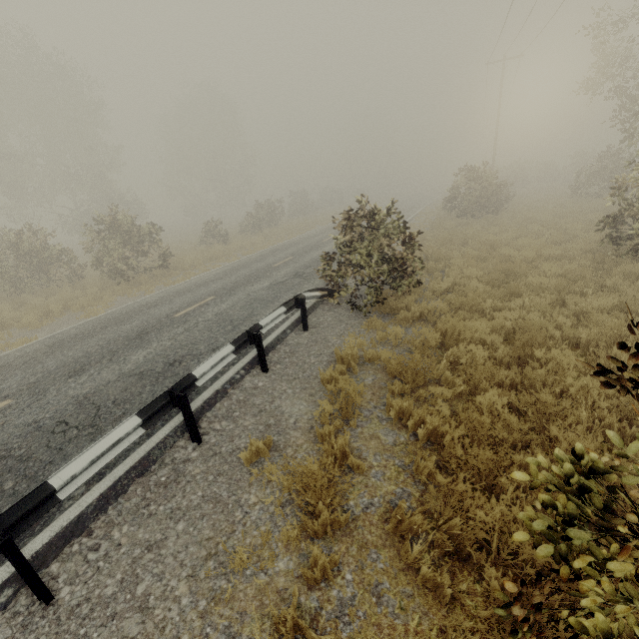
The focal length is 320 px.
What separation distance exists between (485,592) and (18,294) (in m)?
21.2

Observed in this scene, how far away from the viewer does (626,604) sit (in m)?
1.71

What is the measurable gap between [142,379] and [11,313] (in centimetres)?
1024

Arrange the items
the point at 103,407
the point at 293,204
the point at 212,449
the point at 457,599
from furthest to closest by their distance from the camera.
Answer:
the point at 293,204, the point at 103,407, the point at 212,449, the point at 457,599

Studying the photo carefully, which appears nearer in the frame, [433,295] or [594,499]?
[594,499]

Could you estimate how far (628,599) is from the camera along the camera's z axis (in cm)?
173

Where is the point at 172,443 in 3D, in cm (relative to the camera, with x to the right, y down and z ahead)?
(-216, 182, 468)

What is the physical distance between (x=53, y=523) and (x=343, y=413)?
3.67m

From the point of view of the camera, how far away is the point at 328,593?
278 cm

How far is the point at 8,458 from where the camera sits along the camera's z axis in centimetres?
452

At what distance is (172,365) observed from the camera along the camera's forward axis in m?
6.60

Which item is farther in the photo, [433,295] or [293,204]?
[293,204]

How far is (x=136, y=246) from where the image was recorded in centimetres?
1545

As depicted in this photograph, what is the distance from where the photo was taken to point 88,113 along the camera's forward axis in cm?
2853

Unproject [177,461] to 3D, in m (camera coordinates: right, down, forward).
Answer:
(-1.96, 1.96, 4.39)

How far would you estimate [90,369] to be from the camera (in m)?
6.79

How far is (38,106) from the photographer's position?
2678cm

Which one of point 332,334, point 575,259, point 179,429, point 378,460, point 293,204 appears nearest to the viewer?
point 378,460

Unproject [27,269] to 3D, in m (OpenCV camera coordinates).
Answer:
(-14.18, -2.45, 15.51)

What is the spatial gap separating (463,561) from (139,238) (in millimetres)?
16870

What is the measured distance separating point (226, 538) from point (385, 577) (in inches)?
64.5

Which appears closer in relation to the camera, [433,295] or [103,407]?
[103,407]
